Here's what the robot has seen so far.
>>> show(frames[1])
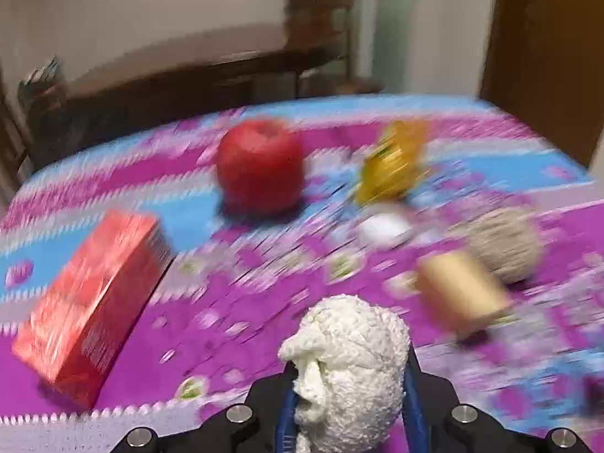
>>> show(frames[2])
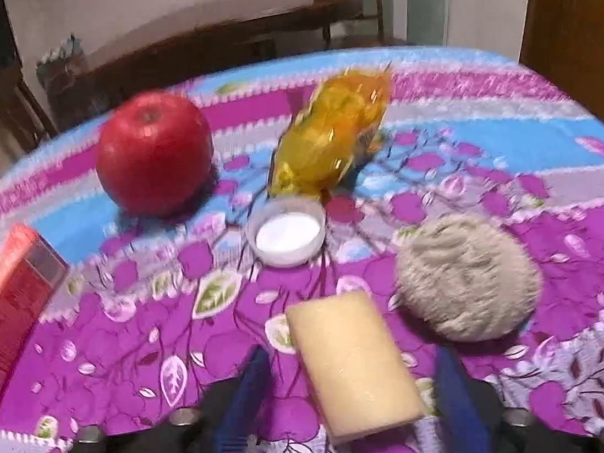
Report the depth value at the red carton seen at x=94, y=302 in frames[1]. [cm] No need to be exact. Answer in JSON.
{"answer_cm": 15}
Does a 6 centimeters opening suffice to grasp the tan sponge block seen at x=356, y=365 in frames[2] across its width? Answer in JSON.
{"answer": true}
